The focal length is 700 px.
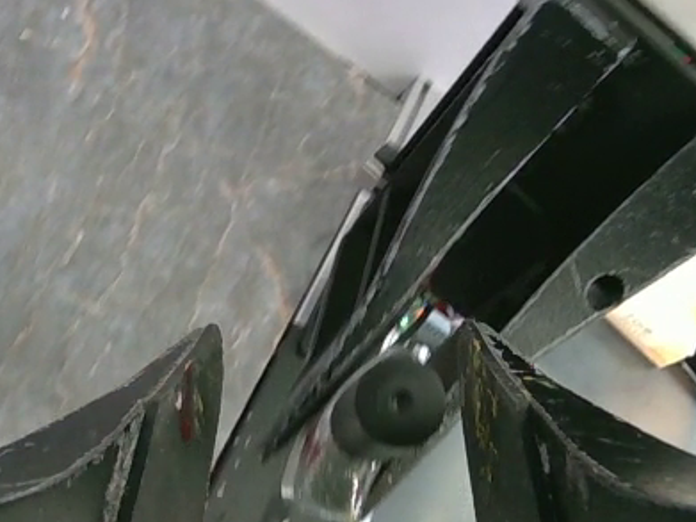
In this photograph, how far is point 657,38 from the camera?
15.1cm

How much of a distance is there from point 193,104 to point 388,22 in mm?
259

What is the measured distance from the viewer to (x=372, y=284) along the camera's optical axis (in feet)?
0.541

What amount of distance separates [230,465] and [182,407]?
436 millimetres

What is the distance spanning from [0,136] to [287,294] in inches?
10.39

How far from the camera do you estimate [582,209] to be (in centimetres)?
17.3

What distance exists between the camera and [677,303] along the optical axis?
78.0 cm

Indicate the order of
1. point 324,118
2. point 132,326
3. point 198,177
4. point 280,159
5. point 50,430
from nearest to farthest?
point 50,430 < point 132,326 < point 198,177 < point 280,159 < point 324,118

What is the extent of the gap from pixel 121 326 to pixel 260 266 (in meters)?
0.136

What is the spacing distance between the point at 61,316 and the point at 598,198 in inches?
17.27

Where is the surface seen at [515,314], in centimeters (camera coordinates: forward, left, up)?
(16.2, -3.9, -1.2)

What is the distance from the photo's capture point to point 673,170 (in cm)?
14.7

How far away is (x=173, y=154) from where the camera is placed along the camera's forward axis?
0.619 meters

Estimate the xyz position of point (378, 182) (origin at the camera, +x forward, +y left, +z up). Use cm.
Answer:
(22.0, -1.0, 2.5)

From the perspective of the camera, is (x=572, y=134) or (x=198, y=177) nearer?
(x=572, y=134)

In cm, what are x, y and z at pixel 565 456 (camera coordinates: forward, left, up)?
(8.2, -2.5, -2.3)

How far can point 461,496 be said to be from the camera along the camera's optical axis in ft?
2.020

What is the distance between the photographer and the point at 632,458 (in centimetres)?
8.1

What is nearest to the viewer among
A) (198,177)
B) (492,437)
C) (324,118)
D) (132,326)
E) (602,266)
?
(492,437)

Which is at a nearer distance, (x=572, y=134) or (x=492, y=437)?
(x=492, y=437)

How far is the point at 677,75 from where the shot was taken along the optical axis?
149 mm
